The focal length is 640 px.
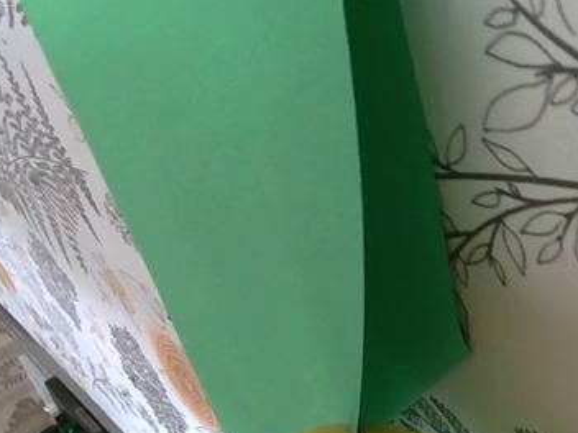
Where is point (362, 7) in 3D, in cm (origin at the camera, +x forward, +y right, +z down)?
(6.5, 0.8, -2.1)

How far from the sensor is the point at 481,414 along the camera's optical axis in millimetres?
90

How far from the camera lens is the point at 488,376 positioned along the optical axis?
0.277 feet

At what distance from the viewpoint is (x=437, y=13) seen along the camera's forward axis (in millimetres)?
63

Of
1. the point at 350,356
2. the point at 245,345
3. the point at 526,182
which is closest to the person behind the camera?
the point at 526,182

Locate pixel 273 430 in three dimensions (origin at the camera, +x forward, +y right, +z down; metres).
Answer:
(0.139, -0.003, 0.046)

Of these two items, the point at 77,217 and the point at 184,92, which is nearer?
the point at 184,92

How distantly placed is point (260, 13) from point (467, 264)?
3.9 cm

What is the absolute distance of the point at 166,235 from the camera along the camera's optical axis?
137 millimetres

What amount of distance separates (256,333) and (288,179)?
44 millimetres

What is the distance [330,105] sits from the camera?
0.073 meters

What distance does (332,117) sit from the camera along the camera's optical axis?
7.3 centimetres

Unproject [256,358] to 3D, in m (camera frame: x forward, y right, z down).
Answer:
(0.127, -0.006, 0.028)

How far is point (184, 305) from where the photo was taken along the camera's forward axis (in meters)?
0.150

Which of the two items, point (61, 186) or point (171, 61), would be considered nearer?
point (171, 61)

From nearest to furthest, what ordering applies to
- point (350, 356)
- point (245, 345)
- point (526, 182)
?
point (526, 182)
point (350, 356)
point (245, 345)

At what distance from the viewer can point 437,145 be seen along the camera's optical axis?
0.236 feet

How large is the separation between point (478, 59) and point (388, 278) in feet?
0.096

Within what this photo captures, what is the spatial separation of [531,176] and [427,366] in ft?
0.109

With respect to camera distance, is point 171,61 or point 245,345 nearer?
point 171,61

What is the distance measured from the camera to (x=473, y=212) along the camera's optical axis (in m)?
0.072

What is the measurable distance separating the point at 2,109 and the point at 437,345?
20.4 cm
